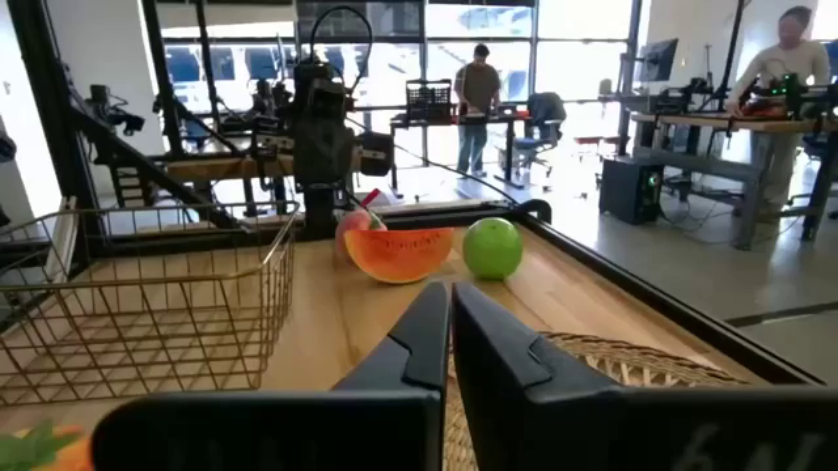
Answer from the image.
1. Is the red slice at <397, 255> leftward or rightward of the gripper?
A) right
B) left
B) left
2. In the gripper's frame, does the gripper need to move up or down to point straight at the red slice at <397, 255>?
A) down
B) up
A) down
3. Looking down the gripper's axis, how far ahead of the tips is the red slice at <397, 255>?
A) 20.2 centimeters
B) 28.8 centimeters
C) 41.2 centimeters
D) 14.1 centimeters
C) 41.2 centimeters
